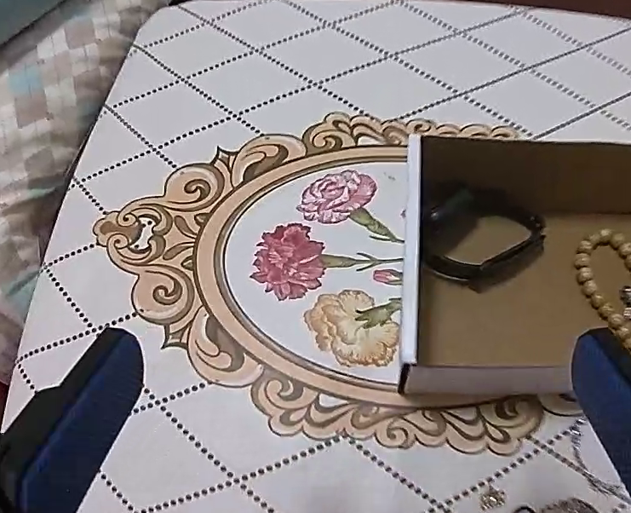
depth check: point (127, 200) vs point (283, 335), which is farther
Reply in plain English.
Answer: Point (127, 200) is further away.
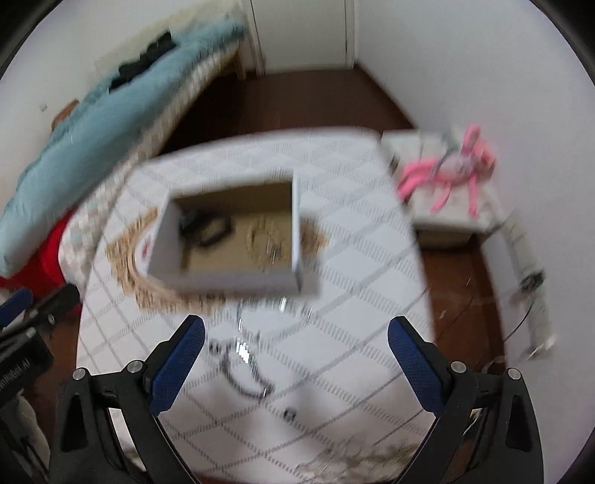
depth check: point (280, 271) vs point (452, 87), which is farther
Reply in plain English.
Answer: Point (452, 87) is further away.
